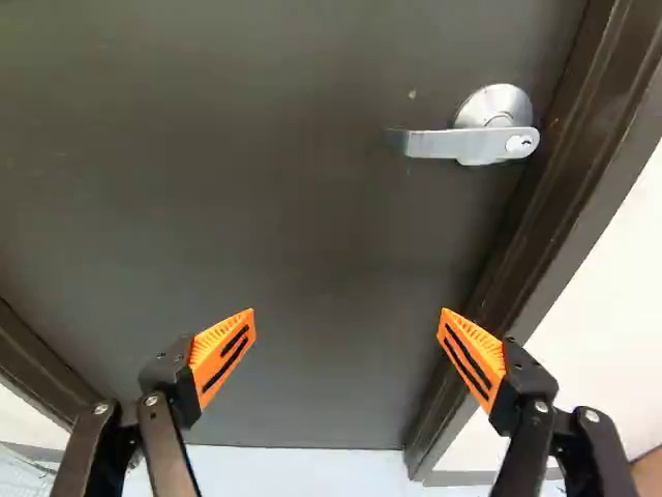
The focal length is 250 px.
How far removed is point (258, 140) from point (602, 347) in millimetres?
630

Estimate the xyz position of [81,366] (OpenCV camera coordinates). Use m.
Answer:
(-0.627, 0.259, 0.585)

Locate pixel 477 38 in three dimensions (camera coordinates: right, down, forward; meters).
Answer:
(0.136, -0.216, 0.236)

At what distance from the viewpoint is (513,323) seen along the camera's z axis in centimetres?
34.8

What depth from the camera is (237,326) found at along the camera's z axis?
0.16m

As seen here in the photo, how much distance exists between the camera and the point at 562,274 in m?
0.30

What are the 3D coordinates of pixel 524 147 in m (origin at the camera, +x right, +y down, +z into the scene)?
(0.175, -0.105, 0.229)

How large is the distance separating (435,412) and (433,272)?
40.4 cm

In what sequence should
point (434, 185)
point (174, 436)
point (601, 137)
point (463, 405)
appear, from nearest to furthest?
point (174, 436)
point (601, 137)
point (434, 185)
point (463, 405)

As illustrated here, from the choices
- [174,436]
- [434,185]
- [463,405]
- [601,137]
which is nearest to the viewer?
[174,436]

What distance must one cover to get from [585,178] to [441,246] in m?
0.17

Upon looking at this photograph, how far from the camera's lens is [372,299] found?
435 millimetres

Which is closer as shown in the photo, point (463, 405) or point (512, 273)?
point (512, 273)

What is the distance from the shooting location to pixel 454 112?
0.895ft

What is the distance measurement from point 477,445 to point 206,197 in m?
0.81

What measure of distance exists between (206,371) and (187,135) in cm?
28.7

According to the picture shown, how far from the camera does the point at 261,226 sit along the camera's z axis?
35.9 centimetres

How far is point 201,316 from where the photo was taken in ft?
1.54

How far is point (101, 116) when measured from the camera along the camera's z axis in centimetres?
28.5

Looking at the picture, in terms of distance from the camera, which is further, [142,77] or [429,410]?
[429,410]

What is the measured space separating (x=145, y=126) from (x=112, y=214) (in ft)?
0.50

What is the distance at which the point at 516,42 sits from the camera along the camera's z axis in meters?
0.24

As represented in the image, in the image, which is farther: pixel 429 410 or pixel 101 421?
pixel 429 410
